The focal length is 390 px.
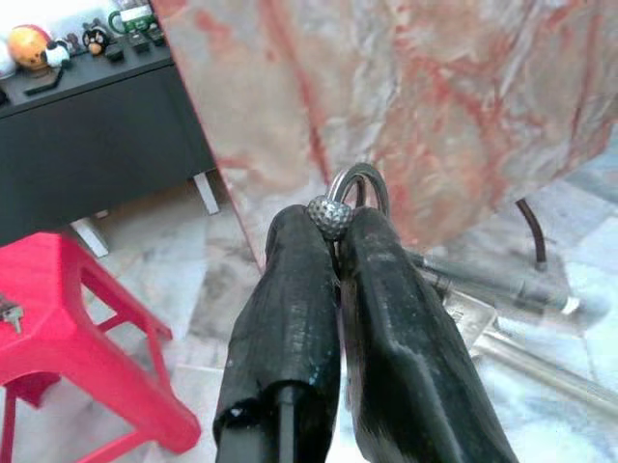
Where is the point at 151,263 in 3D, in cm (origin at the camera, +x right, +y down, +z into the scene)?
(-52.6, 12.4, 130.7)

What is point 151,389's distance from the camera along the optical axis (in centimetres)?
73.6

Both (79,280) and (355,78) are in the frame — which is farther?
(79,280)

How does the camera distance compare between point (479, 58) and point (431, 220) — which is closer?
point (479, 58)

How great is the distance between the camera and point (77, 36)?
1219mm

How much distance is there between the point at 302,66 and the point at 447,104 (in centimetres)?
26.6

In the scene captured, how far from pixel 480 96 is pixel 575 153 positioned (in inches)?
15.05

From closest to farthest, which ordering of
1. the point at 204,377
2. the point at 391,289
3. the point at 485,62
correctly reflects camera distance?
the point at 391,289, the point at 485,62, the point at 204,377

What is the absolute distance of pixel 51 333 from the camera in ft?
1.841

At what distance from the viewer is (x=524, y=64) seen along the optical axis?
0.651 meters

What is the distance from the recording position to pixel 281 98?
489 millimetres

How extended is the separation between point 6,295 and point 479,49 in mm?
833

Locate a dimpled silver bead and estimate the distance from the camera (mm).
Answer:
[328, 215], 90 mm

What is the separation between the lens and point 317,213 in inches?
3.57

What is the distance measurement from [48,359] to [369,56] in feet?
2.054

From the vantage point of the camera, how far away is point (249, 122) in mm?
485

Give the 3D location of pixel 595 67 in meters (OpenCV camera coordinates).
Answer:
(0.554, -0.308, 0.743)

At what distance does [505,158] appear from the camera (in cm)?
75.1

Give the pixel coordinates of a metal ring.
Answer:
[360, 183]
